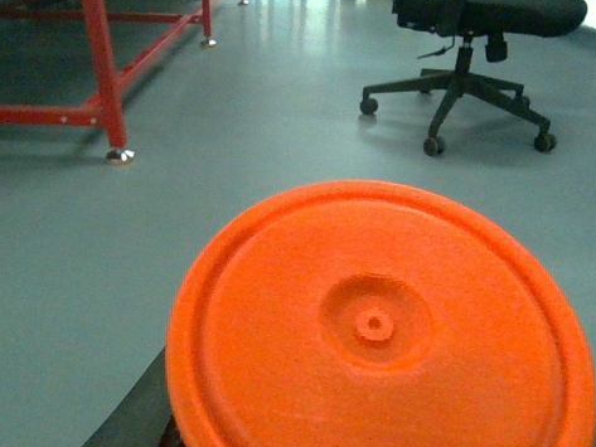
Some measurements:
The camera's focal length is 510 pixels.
Say the depth of the capacitor at (382, 338). No need to be exact.

63 mm

Which has the larger distance to the camera, the surface at (353, 141) or the surface at (171, 428)?

The surface at (353, 141)

Which one is more in the foreground, the surface at (454, 30) or the surface at (355, 130)?

The surface at (454, 30)

